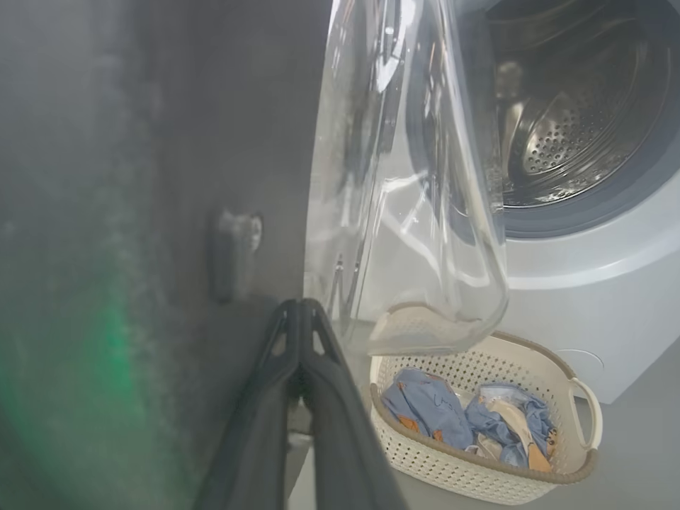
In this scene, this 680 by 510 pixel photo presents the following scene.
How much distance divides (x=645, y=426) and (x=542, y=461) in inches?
11.68

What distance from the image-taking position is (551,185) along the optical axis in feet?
1.618

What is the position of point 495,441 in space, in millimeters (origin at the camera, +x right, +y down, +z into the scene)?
(213, 258, 504)

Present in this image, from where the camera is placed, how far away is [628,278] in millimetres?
489

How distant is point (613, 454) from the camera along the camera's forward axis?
1.882ft

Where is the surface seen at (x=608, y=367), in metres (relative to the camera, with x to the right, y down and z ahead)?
(0.420, 0.176, 0.577)

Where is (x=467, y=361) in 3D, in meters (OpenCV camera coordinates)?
(0.210, 0.178, 0.608)

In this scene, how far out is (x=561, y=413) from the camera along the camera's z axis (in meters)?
0.519

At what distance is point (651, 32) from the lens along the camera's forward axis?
1.176ft

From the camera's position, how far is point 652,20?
35.1cm

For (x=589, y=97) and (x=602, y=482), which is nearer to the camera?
(x=589, y=97)

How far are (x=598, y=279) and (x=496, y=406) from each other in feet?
0.754

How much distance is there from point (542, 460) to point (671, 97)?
45.6 cm

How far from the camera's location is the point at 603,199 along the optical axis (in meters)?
0.459

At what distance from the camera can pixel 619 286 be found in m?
0.498

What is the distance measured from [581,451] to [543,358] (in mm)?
138

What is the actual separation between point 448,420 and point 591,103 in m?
0.443

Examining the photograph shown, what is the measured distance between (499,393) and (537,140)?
383 millimetres

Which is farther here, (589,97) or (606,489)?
(606,489)

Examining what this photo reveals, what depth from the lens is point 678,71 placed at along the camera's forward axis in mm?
368
